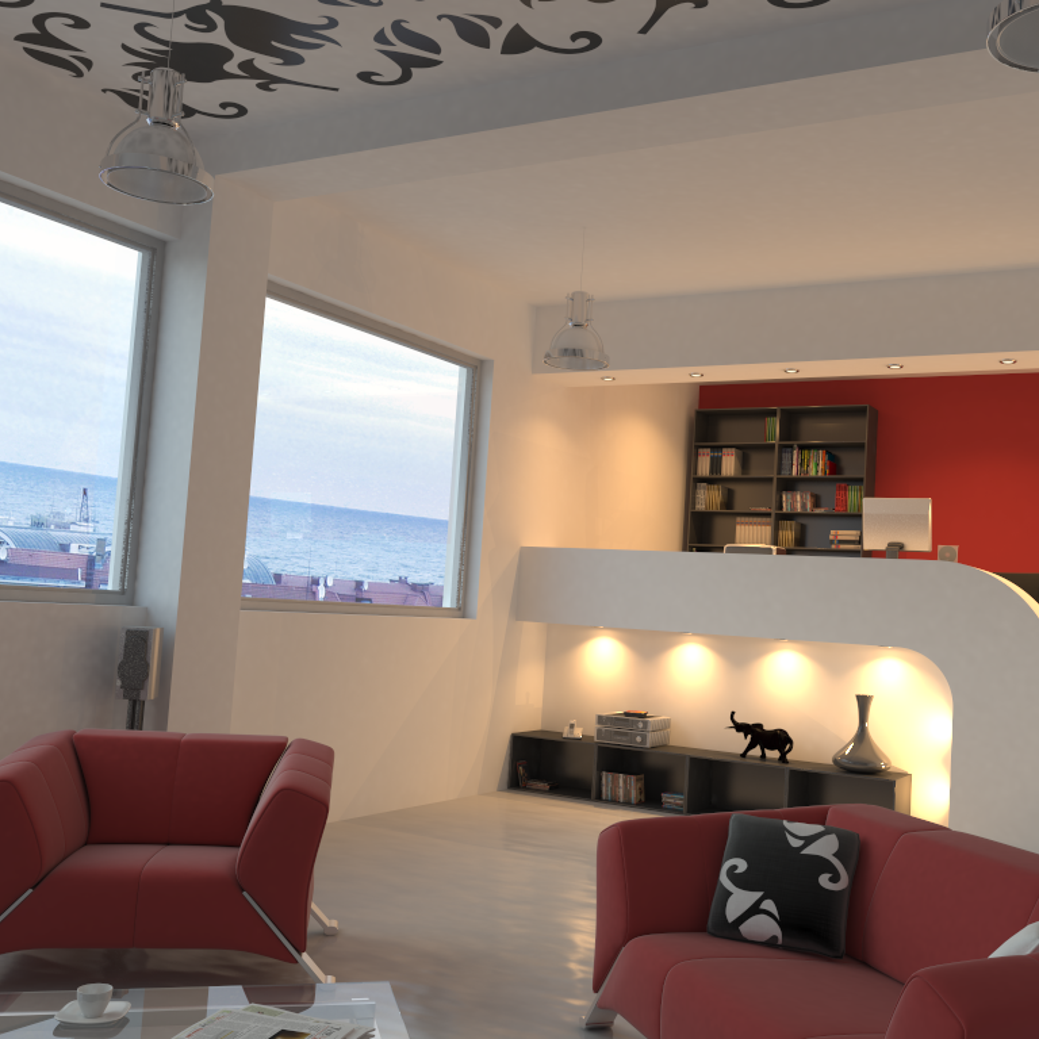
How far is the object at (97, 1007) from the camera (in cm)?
281.8
